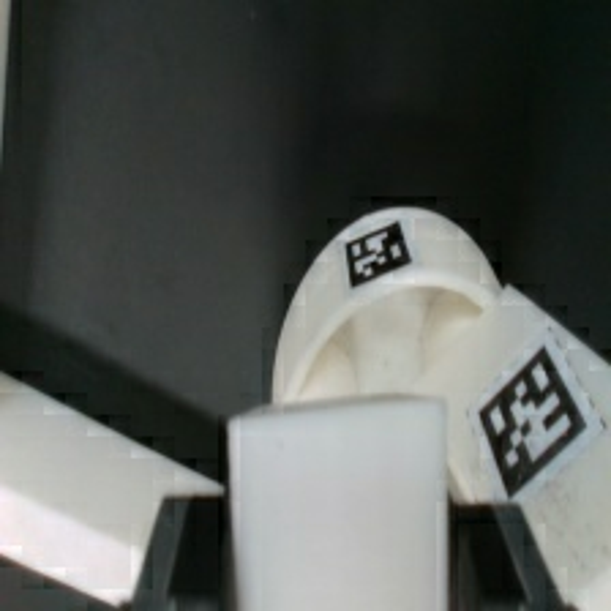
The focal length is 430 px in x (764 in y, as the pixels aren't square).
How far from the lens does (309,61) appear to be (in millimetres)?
146

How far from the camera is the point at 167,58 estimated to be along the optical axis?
0.14 meters

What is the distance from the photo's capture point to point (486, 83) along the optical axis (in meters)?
0.15

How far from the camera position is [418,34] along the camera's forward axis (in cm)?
14.5

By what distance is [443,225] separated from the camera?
0.509 feet

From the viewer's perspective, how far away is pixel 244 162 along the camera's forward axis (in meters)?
0.15

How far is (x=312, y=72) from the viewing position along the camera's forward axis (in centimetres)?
14.8

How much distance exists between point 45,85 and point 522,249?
17.6 centimetres

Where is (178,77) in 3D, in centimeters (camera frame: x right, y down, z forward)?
(-4.4, -4.2, 14.6)

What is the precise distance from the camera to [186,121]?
0.494 feet

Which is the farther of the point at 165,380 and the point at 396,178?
the point at 165,380

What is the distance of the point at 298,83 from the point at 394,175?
1.57 inches

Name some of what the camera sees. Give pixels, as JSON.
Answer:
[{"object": "tagged leg", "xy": [546, 405]}, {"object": "white leg block", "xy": [334, 492]}]

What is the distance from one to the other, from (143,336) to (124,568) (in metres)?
0.05

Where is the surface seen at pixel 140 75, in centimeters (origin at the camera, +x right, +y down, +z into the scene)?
(-5.7, -4.3, 14.6)

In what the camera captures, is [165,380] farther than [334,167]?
Yes

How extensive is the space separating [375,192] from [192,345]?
0.08m
